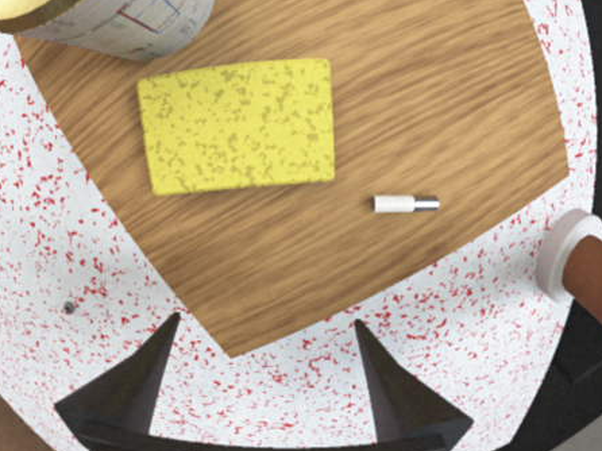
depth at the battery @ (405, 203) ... 19 centimeters.
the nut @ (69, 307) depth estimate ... 20 centimeters.
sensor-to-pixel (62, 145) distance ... 16 centimeters.
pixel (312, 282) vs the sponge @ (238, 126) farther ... Pixel (312, 282).
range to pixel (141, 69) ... 15 centimeters.
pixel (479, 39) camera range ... 16 centimeters.
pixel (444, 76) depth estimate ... 17 centimeters.
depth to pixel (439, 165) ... 19 centimeters.
